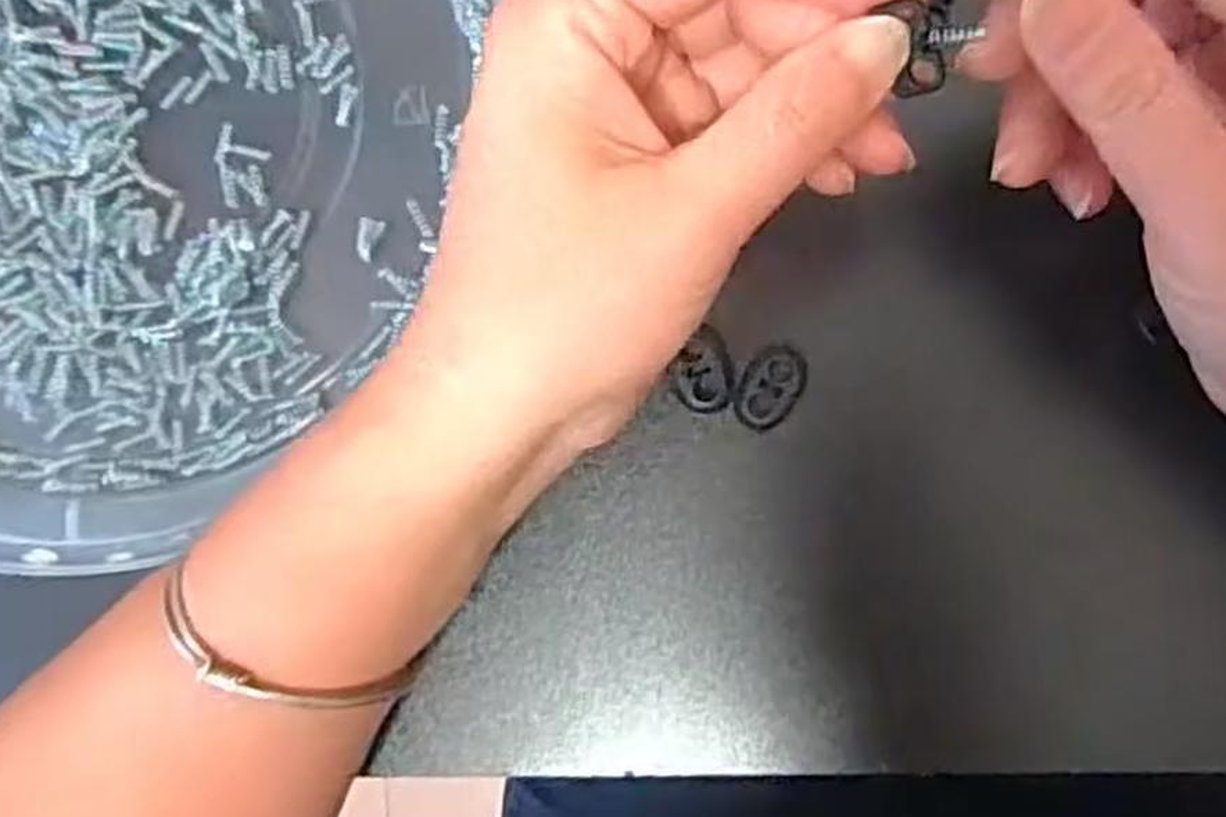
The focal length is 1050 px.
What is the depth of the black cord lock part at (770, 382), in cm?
26.6
